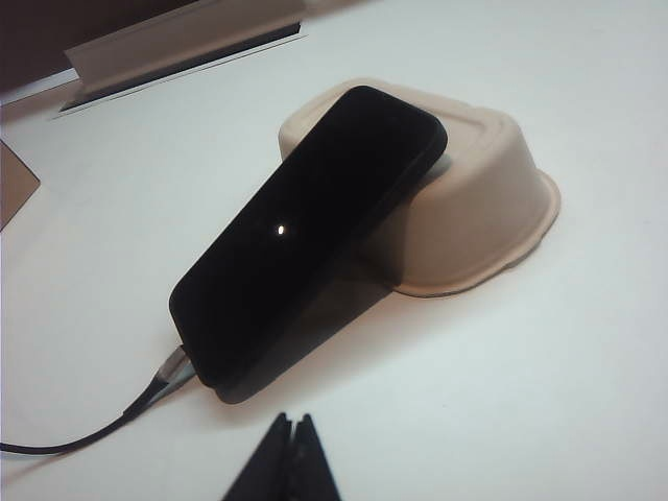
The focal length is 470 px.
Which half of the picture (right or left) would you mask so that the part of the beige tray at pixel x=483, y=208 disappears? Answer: Right
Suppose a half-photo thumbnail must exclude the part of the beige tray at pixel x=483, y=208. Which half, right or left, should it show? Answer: Left
